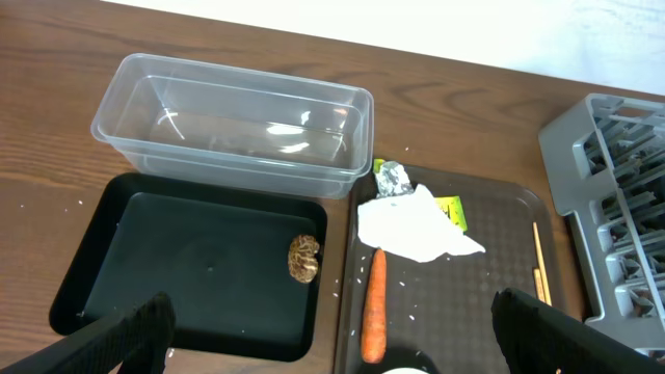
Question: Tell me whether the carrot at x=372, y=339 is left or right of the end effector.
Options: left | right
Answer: right

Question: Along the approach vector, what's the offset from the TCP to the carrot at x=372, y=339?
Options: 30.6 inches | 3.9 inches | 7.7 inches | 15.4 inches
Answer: 7.7 inches

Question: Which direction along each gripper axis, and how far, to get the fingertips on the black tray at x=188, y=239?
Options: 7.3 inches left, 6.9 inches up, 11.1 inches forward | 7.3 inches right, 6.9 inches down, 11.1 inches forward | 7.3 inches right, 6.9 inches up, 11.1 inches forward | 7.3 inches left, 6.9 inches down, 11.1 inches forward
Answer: 7.3 inches left, 6.9 inches down, 11.1 inches forward

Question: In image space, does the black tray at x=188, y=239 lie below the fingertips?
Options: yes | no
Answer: no

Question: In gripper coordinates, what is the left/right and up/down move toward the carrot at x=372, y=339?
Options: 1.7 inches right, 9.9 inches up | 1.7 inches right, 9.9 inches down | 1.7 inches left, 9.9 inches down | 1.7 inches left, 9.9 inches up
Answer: 1.7 inches right, 9.9 inches down

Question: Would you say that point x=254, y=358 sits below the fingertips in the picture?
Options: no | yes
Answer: yes

